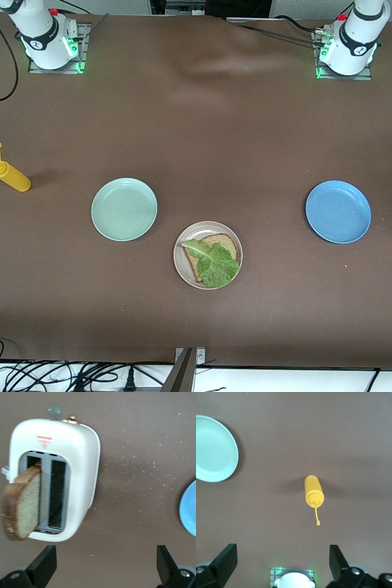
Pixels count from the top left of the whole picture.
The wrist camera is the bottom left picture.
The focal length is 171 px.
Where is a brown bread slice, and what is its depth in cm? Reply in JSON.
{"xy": [22, 509], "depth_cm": 24.4}
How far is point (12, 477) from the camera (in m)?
0.288
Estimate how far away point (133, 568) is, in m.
0.532
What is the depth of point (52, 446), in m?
0.268
